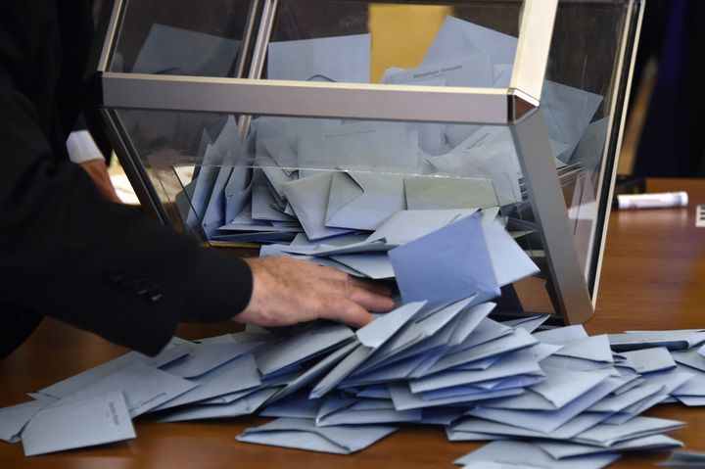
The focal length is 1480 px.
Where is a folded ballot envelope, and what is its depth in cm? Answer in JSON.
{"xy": [315, 436], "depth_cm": 122.9}
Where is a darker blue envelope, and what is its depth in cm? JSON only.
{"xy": [446, 264], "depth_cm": 127.6}
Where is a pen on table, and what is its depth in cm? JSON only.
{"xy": [650, 200], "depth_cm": 215.2}
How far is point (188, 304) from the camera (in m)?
1.247
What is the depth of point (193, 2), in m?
1.534
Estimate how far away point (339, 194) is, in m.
1.414
